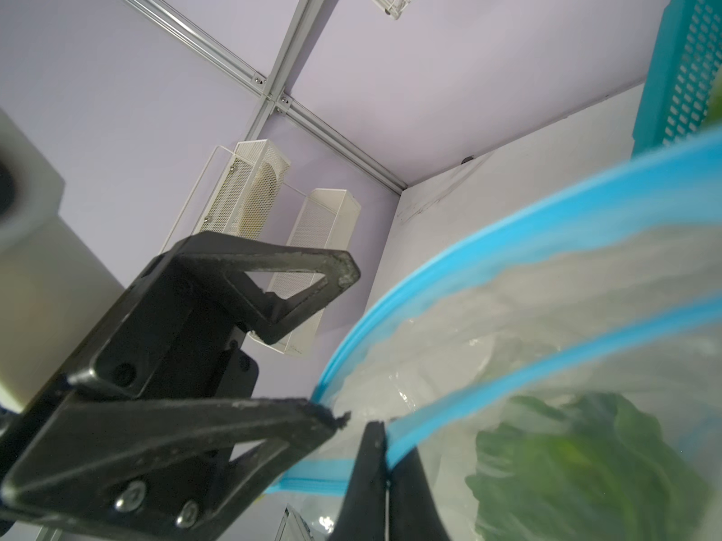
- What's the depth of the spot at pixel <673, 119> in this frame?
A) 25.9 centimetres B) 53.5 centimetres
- A) 25.9 centimetres
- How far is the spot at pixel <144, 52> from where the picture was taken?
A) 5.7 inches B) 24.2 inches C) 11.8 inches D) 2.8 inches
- B) 24.2 inches
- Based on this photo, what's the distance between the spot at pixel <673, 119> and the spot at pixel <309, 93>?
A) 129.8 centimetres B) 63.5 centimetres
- B) 63.5 centimetres
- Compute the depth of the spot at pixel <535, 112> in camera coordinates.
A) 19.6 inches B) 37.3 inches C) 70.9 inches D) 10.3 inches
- A) 19.6 inches
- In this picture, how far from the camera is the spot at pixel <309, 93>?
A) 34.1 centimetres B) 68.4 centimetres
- B) 68.4 centimetres
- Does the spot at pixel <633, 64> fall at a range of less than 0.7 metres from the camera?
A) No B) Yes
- B) Yes
